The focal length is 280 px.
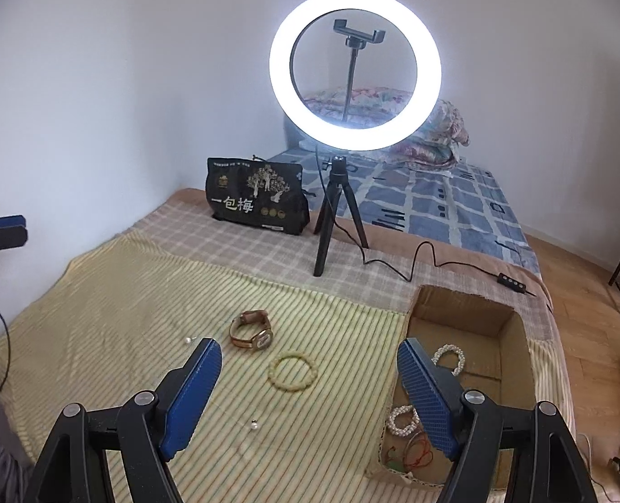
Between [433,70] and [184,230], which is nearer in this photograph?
[433,70]

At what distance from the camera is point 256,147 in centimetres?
102.9

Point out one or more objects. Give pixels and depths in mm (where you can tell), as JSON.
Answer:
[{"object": "black snack bag", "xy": [256, 203], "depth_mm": 575}, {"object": "brown-strap watch", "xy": [252, 330], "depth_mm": 370}, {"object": "black tripod", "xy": [328, 222], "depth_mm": 469}, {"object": "cardboard box", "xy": [514, 365], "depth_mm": 270}, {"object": "pale green bead bracelet", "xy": [293, 372]}, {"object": "striped yellow cloth", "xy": [135, 329], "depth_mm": 350}]

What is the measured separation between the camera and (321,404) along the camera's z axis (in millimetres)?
280

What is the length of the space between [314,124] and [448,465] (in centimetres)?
49.2

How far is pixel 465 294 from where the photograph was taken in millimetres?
345

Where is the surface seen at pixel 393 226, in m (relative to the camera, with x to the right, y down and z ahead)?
(0.204, -0.063, 0.662)

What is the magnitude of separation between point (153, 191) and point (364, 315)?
61.4cm

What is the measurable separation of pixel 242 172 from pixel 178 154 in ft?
0.923

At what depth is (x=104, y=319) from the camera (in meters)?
0.358

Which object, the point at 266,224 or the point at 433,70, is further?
the point at 266,224

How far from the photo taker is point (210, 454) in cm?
22.1

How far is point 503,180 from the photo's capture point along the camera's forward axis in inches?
51.38

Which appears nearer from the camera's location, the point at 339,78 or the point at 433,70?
the point at 433,70

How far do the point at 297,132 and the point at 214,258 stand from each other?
2.988 feet

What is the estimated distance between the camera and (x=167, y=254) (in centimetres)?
50.1

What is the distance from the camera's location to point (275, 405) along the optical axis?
0.911 ft

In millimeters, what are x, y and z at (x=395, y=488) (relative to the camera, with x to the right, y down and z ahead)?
(87, 236, 193)
